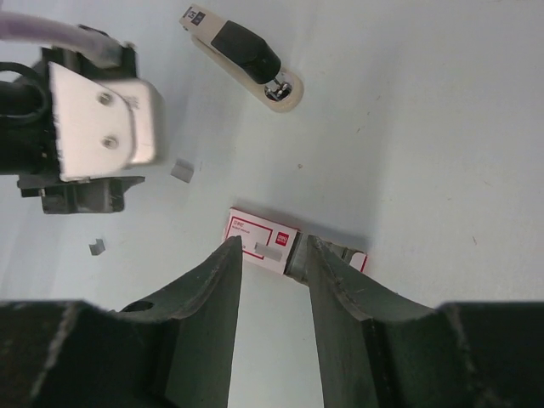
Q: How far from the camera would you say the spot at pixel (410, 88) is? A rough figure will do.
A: 265 millimeters
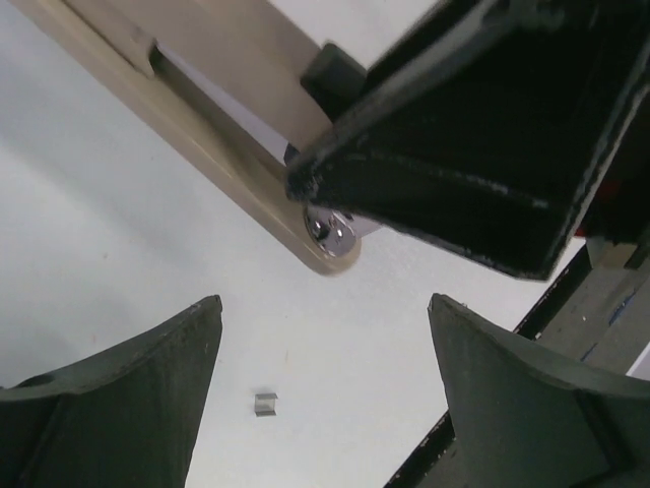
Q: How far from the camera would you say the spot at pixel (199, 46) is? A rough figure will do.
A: 106 millimeters
